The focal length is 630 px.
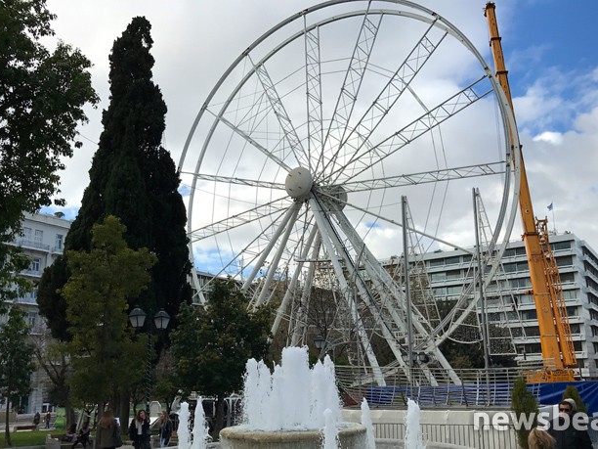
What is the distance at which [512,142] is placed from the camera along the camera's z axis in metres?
25.6

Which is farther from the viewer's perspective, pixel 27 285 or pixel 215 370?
pixel 215 370

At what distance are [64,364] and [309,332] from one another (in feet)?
52.1

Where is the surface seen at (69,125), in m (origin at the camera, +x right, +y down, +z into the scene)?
(-5.60, -2.41, 15.50)

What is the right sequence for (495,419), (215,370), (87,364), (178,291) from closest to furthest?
(495,419), (87,364), (215,370), (178,291)

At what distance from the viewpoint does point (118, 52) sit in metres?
28.3

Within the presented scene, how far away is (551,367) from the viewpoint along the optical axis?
29015 millimetres

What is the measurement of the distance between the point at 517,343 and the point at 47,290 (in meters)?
57.1

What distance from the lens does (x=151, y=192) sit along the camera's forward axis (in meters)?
27.1

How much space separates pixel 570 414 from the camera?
7.09 meters

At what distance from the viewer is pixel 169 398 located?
31.8m

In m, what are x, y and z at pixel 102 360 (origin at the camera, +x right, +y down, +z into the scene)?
(-5.40, 3.73, 17.37)

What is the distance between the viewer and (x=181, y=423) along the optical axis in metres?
13.7

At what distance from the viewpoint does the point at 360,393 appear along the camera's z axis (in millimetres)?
21528

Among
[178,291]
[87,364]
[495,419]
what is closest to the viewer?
[495,419]

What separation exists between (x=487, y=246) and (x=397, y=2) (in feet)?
38.1

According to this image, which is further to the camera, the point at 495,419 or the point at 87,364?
the point at 87,364

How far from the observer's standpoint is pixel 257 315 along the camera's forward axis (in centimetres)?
2371

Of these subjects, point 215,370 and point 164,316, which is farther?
point 215,370

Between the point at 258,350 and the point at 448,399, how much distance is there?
275 inches

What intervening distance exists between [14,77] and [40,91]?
2.07 ft

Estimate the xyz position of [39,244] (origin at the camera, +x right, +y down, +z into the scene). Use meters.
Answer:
(-25.55, 1.93, 62.57)

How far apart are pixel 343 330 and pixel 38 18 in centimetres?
1925
